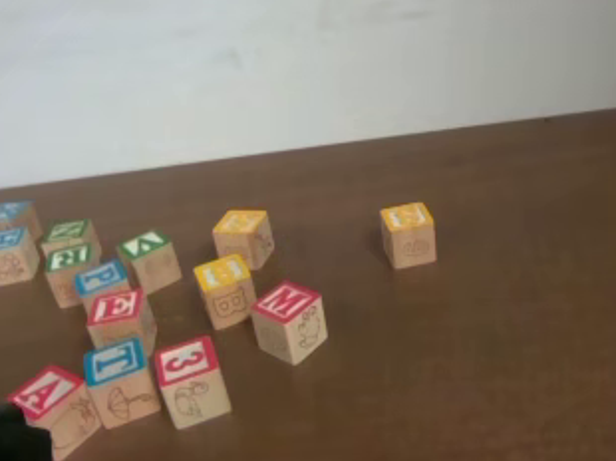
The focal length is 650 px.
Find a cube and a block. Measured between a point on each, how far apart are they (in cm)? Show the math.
Cube: at (122, 388), depth ≈ 32.9 cm
Block: at (187, 370), depth ≈ 32.8 cm
Offset in the image plane ≈ 3.5 cm
Depth offset = 32.9 − 32.8 = 0.1 cm
Straight-line distance = √(offset in the image plane² + depth offset²) = √(3.5² + 0.1²) = 3.5 cm
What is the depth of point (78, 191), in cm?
60.8
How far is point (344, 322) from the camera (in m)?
0.394
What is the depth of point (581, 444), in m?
0.295
